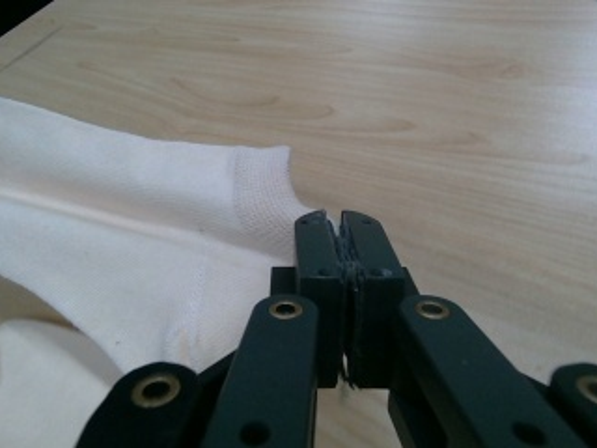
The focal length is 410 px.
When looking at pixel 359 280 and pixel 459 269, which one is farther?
pixel 459 269

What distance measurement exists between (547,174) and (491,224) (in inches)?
1.56

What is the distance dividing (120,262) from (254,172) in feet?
0.181

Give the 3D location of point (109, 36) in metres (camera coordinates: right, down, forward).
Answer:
(-0.178, -0.177, 0.381)

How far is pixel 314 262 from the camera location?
84 mm

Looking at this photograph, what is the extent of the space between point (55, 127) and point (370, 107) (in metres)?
0.164

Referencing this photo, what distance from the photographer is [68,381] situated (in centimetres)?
17.3

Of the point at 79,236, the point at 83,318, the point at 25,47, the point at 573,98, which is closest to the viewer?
the point at 83,318

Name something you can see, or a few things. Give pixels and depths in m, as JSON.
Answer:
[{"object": "cuff", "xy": [267, 191], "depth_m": 0.128}]

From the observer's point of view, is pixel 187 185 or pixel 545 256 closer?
pixel 187 185

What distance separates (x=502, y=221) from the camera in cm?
17.7

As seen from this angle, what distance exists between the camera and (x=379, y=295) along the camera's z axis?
7.7 centimetres

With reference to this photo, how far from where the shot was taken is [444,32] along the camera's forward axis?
26.9 cm

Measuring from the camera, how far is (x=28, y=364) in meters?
0.182

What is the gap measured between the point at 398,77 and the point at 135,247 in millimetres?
190

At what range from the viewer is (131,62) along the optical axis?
1.114 feet

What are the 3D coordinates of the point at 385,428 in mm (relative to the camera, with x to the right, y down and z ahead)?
(30, 71, 140)

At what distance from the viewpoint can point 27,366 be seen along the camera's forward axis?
0.596 feet
